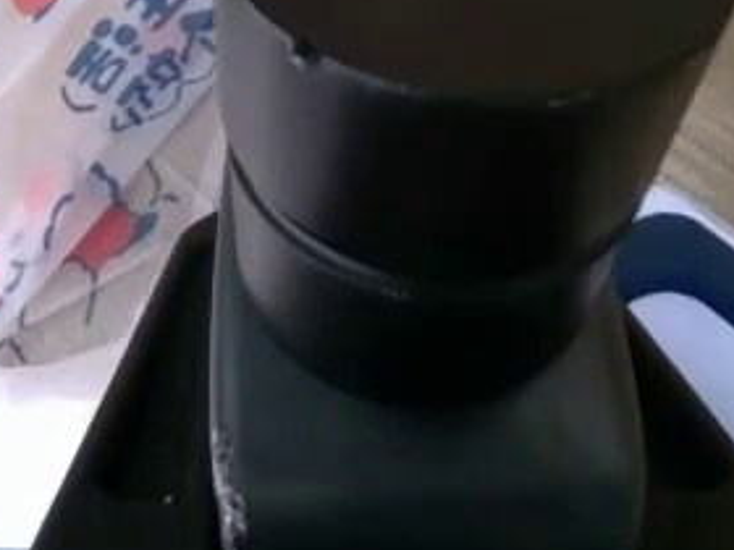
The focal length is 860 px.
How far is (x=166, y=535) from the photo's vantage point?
0.08 m

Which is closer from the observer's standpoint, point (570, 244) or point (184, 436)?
point (570, 244)

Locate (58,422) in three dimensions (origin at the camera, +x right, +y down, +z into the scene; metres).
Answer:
(-0.086, 0.041, 0.231)

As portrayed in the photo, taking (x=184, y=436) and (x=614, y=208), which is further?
(x=184, y=436)

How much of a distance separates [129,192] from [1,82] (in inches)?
2.72

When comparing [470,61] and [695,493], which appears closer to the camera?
[470,61]

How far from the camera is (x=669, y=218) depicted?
0.681ft

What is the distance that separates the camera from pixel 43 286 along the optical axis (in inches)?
12.72

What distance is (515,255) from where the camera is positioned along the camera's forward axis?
0.195ft

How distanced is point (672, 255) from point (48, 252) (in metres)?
0.23

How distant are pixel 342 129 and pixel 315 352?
0.02 m

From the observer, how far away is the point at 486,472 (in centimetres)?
7.1

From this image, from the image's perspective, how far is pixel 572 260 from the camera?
6.3 centimetres

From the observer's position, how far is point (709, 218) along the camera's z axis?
20.6 centimetres

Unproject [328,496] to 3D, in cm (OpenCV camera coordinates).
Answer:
(-0.3, 1.8, 7.0)

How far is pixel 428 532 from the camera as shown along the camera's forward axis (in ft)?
0.23

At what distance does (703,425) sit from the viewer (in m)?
0.09

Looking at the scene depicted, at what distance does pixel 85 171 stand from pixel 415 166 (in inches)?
11.58

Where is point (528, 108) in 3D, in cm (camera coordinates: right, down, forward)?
(0.9, -0.9, 4.9)
